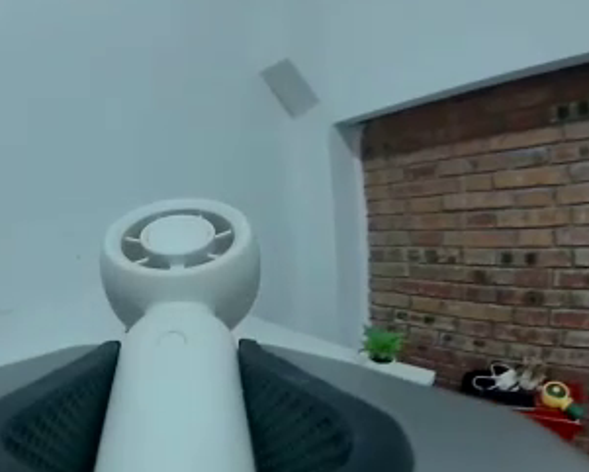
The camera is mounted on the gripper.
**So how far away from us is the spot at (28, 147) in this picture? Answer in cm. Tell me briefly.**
The spot at (28, 147) appears at a camera distance of 45.3 centimeters.

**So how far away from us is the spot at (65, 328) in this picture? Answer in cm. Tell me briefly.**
The spot at (65, 328) appears at a camera distance of 54.4 centimeters.

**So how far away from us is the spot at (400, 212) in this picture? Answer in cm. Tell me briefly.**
The spot at (400, 212) appears at a camera distance of 114.8 centimeters.

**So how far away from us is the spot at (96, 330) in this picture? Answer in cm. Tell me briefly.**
The spot at (96, 330) appears at a camera distance of 60.4 centimeters.

